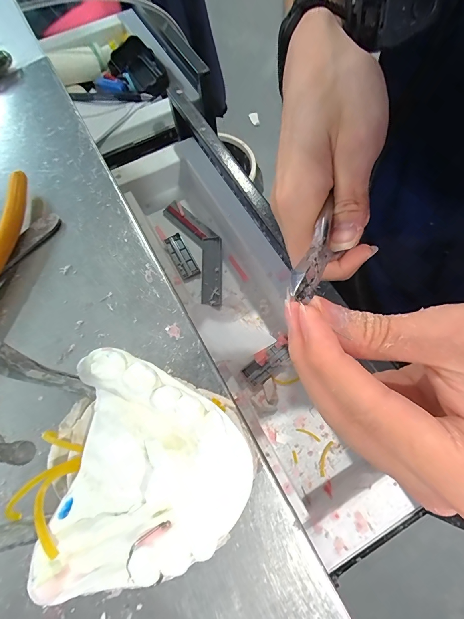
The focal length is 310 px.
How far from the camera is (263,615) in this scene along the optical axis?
10.8 centimetres

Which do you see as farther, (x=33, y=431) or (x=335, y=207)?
(x=335, y=207)

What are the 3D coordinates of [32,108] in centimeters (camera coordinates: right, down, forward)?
(-14.0, -14.1, 21.7)

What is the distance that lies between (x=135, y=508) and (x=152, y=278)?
0.10m

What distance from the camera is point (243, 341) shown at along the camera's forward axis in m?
0.31

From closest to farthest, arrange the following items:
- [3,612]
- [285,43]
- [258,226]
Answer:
[3,612] → [285,43] → [258,226]

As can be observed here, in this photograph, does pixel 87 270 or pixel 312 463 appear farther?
pixel 312 463

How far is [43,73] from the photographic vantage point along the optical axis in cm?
23.8

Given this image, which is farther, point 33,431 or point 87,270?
point 87,270

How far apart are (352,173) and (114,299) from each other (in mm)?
140

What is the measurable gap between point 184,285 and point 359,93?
246mm

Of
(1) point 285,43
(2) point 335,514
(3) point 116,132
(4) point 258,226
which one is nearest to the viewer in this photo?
(1) point 285,43

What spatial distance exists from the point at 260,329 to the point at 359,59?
0.751 feet

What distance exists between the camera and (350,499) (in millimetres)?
239

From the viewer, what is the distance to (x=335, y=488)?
0.878ft

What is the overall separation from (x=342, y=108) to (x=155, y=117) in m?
0.35

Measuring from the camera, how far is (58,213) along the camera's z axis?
180 mm

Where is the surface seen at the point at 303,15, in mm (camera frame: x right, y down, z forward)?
(43, -175, 184)

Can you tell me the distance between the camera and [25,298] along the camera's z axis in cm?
16.1

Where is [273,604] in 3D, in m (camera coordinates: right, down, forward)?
(0.015, 0.105, 0.110)

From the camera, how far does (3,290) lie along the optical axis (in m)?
0.16

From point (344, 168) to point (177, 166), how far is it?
0.928 feet

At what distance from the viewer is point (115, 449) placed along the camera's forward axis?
0.11 meters
